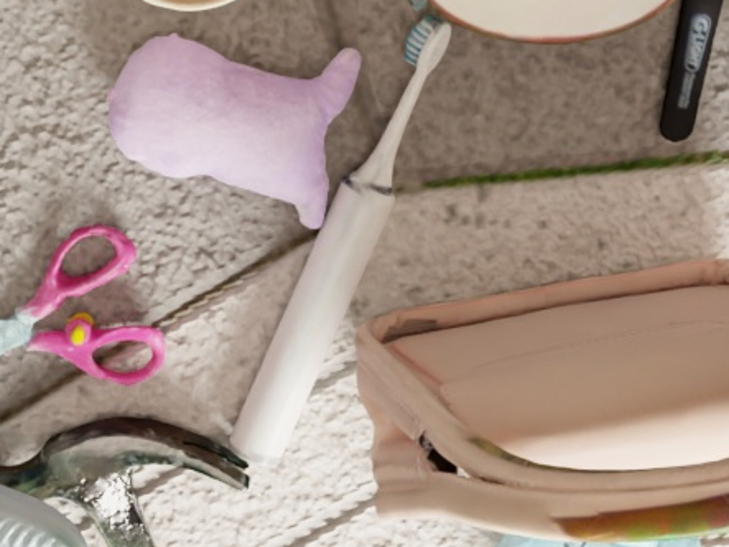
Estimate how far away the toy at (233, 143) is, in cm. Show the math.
Endpoints: (106, 101), (326, 154)
True size ≈ 9.9 cm
Apparent size = √((326 − 106)² + (154 − 101)²) = 226 px
Focal length ≈ 1510 px
Depth = focal length × true size / apparent size = 1510 × 9.9 / 226 = 66.1 cm
